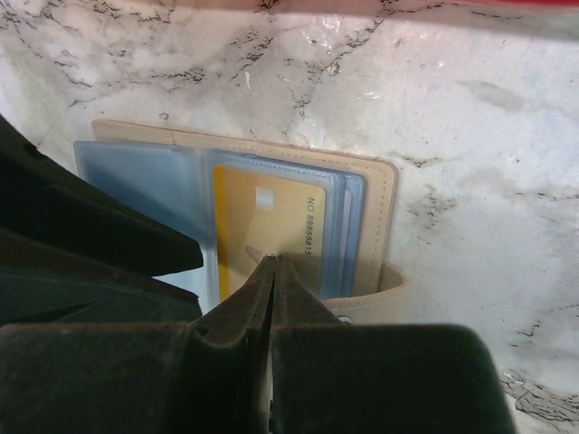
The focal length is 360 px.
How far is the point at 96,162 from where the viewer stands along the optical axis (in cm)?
17.6

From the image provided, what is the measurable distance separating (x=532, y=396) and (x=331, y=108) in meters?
0.13

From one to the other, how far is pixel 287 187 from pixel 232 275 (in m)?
0.06

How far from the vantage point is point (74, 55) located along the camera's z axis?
182 mm

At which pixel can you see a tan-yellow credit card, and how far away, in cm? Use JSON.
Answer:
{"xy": [272, 217], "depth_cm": 14.9}

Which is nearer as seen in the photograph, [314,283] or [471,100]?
[471,100]

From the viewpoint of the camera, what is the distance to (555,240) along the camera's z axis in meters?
0.11

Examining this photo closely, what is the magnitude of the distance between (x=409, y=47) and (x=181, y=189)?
0.368ft

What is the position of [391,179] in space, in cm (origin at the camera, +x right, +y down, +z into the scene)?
(3.5, -1.4, 12.6)

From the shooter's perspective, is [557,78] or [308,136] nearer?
[557,78]

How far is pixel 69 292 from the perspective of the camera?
0.12 meters

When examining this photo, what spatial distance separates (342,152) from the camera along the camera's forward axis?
0.14 meters

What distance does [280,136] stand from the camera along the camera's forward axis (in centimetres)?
14.4

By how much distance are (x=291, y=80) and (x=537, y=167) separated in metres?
0.09

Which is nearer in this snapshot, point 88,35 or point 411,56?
point 411,56

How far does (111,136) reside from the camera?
0.624ft

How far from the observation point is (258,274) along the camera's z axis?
0.12m

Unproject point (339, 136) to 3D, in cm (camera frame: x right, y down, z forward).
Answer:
(1.8, -3.1, 13.3)
